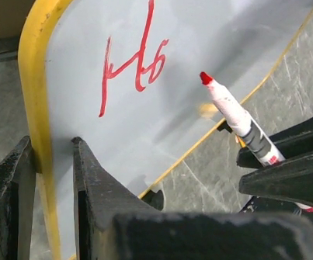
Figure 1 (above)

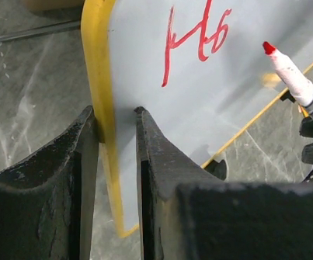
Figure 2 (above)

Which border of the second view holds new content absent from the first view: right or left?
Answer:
left
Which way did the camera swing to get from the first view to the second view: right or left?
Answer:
left
